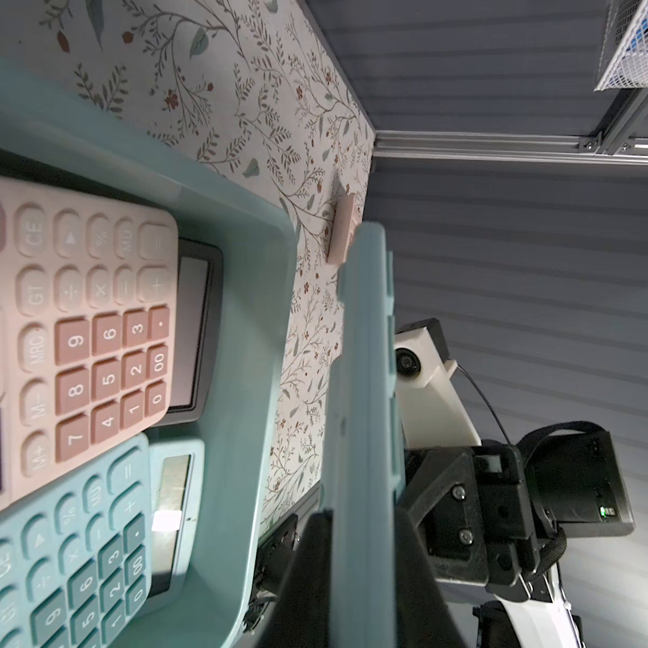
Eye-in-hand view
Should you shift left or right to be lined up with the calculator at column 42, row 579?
left
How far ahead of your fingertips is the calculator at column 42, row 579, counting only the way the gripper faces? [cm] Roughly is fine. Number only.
3
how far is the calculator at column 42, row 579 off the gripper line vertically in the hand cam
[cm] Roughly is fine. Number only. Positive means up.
-8
